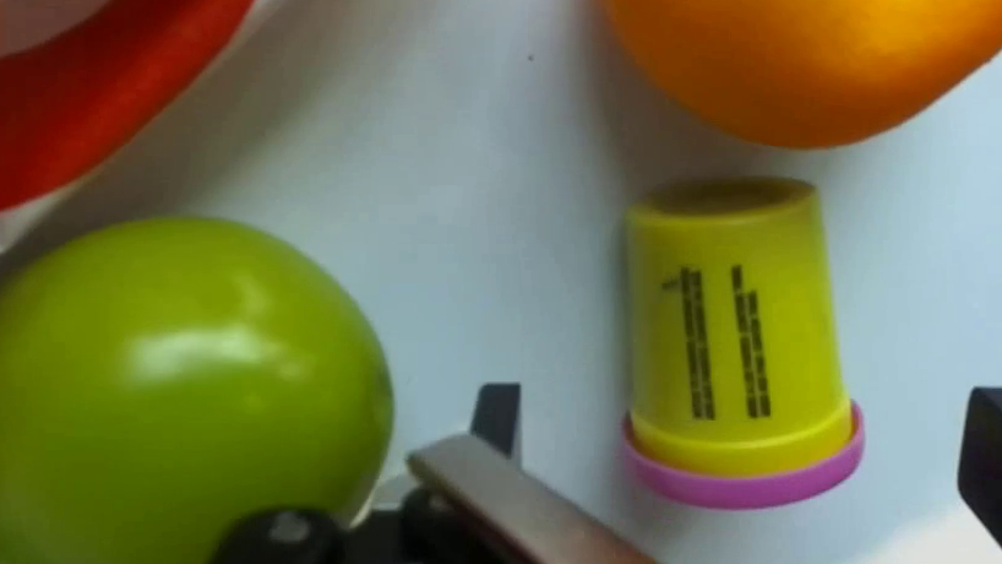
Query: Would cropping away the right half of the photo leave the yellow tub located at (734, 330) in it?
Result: no
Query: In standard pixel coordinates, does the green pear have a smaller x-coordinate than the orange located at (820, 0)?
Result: yes
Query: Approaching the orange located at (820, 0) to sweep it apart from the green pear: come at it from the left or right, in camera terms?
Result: left
